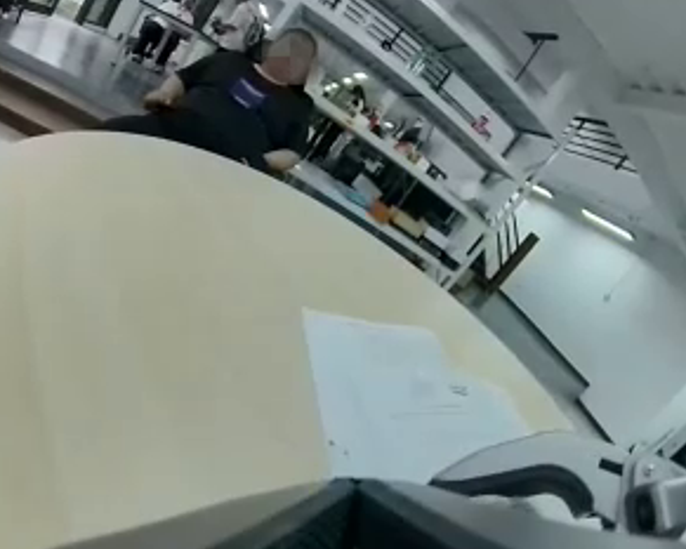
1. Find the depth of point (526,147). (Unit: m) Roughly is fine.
Approx. 2.6 m
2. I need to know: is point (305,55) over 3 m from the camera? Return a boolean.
False
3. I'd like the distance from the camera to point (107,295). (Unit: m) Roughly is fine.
Approx. 0.2 m
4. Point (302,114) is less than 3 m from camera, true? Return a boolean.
True
